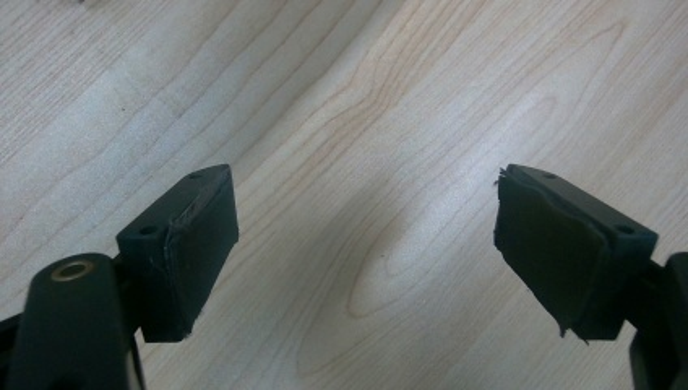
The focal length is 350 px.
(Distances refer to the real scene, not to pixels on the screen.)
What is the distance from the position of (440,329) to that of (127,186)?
0.134m

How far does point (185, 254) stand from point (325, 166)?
0.241ft

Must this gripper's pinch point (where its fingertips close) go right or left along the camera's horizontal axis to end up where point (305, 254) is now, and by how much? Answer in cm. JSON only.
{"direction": "left", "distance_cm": 2.0}

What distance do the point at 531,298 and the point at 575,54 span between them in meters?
0.107

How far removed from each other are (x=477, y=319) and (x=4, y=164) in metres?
0.188

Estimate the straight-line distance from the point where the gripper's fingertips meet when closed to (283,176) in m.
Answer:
0.040

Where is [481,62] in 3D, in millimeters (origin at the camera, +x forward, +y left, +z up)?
(147, -57, 56)

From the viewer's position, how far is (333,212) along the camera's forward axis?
0.139m

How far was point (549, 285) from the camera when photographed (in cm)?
8.2

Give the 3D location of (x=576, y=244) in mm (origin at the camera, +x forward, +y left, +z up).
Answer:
(73, -49, -10)

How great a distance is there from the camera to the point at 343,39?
0.140 metres

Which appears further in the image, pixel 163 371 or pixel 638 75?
pixel 638 75

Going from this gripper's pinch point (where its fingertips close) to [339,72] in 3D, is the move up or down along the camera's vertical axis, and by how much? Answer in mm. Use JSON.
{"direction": "up", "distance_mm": 44}

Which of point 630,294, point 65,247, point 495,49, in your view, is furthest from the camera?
point 495,49

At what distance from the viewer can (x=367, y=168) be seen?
0.141m

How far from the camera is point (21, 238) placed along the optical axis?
12.5 cm

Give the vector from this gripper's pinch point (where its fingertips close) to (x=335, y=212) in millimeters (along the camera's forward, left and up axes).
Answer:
(31, 8, -11)

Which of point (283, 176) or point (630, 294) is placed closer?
point (630, 294)

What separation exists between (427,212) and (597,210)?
0.072 metres

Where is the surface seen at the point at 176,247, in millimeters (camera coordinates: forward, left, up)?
(70, 33, -10)

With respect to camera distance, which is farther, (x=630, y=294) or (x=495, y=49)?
(x=495, y=49)

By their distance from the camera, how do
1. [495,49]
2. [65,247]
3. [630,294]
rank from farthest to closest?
[495,49] > [65,247] > [630,294]

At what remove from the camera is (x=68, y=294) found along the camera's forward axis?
0.061 metres

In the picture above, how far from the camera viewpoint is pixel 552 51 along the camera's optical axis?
0.496ft

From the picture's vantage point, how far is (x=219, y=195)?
92 mm

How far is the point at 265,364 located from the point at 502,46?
0.161 metres

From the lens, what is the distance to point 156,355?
0.130m
